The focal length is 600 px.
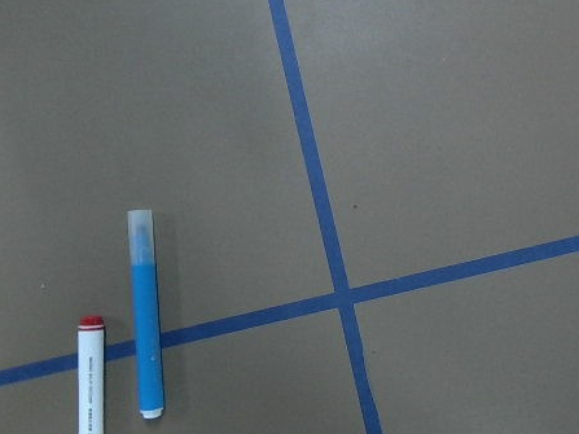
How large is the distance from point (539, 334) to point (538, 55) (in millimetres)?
184

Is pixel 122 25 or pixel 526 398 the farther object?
pixel 122 25

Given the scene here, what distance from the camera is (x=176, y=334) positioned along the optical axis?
0.390 m

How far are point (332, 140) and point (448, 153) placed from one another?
0.253ft

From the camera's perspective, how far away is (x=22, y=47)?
406 millimetres

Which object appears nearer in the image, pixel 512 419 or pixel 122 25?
pixel 512 419

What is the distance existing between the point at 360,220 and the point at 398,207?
0.026 m

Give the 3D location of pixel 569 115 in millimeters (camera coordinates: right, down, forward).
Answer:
(184, -67, 389)

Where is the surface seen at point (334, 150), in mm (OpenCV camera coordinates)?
(30, -44, 394)

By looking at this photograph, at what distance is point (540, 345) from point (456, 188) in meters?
0.115

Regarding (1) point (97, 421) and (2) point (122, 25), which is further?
(2) point (122, 25)

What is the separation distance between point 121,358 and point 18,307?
7.5 centimetres

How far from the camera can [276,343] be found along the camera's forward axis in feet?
1.271

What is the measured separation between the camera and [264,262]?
0.391 meters

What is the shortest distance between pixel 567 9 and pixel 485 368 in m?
0.244

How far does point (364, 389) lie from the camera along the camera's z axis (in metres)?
0.384

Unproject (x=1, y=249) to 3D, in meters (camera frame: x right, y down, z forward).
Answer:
(-0.189, 0.021, 0.398)

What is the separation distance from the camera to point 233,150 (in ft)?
1.300

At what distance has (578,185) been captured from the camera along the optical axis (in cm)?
38.6

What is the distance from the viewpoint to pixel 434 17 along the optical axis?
0.396 meters

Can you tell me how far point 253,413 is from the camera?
38.5cm
